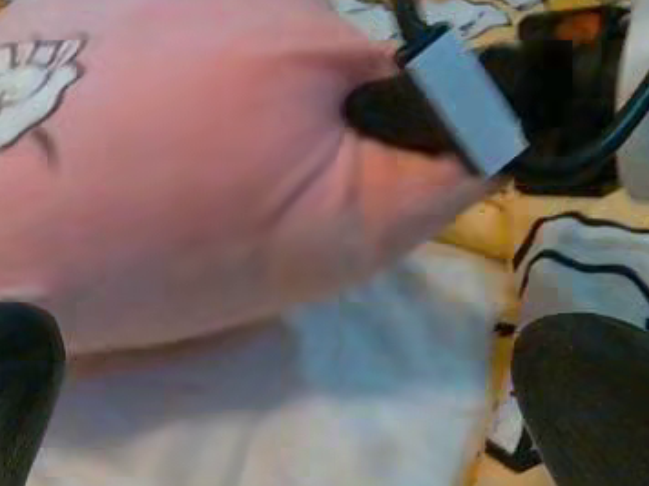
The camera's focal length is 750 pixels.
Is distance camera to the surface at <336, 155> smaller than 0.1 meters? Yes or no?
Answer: no
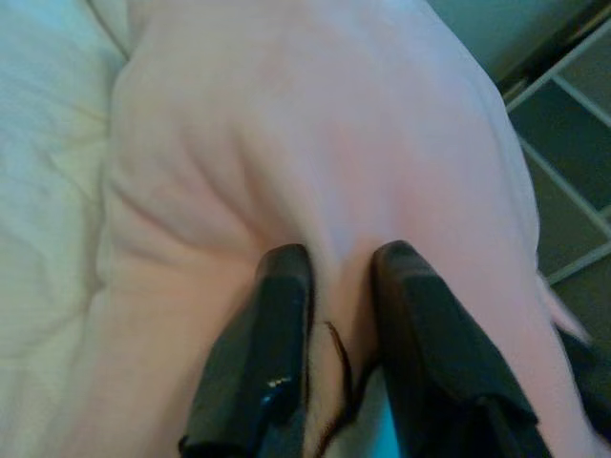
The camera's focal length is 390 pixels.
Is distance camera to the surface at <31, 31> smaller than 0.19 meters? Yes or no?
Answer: no
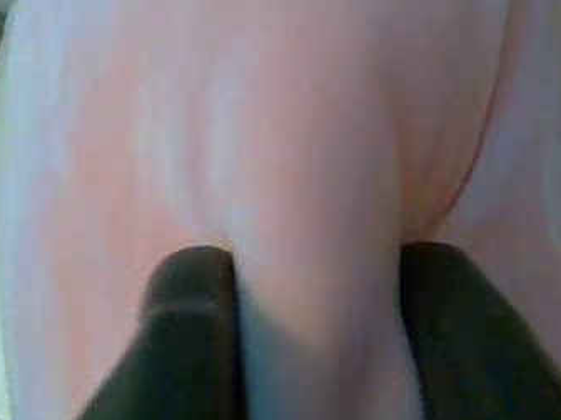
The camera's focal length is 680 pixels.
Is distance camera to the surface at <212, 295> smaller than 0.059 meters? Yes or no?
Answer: no
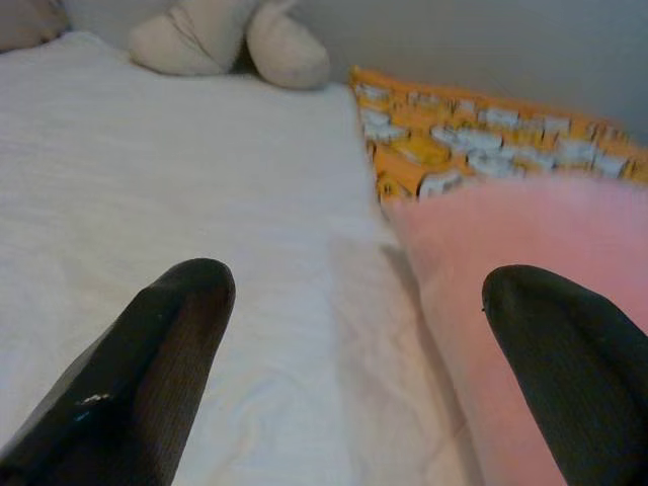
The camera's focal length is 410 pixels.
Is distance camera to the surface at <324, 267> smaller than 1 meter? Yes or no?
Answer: yes
